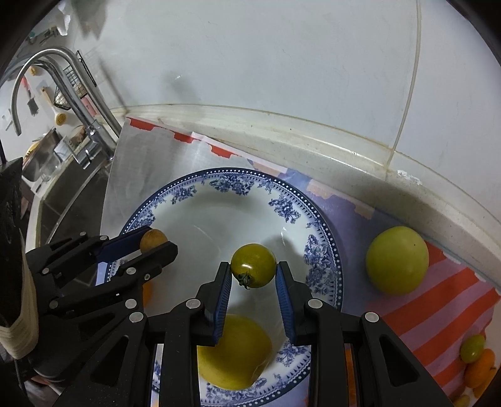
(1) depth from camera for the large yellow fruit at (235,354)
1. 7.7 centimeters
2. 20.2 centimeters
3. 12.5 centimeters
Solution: 1. 7.7 centimeters
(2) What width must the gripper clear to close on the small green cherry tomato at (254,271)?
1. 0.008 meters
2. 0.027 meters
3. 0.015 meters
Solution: 2. 0.027 meters
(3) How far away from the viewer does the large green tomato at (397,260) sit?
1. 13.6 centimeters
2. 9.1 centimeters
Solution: 2. 9.1 centimeters
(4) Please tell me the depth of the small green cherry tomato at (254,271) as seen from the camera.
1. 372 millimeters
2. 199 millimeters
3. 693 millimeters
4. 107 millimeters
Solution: 4. 107 millimeters
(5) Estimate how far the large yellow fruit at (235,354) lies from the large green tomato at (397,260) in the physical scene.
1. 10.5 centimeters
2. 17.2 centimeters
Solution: 1. 10.5 centimeters
